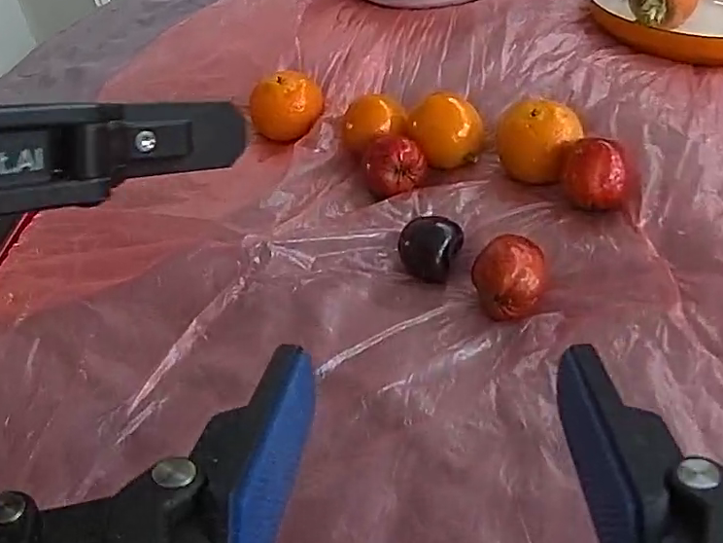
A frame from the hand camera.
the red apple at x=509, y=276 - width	3cm
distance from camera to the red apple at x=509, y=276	23cm
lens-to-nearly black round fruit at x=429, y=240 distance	26cm
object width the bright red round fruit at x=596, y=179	3cm
